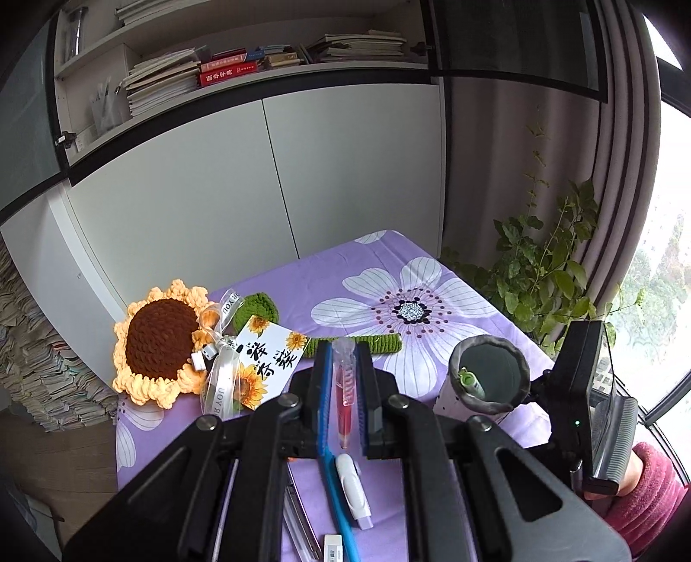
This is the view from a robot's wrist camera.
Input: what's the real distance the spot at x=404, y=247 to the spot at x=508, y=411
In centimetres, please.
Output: 37.4
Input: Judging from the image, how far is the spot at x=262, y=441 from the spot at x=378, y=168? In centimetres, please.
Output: 73.5
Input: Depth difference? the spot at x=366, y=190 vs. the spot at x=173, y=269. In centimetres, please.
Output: 14.0
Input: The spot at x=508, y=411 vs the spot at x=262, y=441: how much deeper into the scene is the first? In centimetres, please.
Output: 8.5
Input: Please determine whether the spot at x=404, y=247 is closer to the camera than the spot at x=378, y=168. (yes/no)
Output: yes
